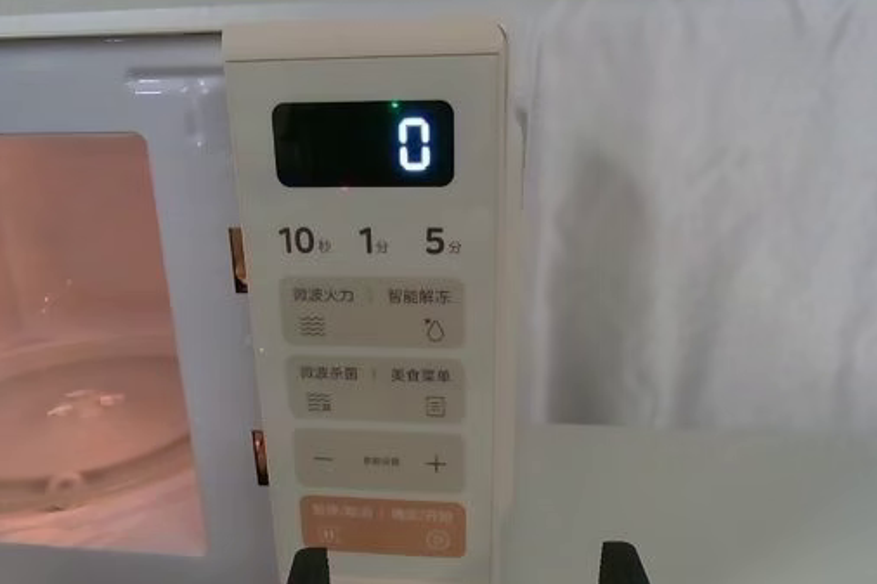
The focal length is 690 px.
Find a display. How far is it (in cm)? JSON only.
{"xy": [342, 142], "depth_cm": 19.7}
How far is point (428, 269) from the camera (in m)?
0.208
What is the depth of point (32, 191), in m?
0.510
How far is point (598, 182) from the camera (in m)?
0.538
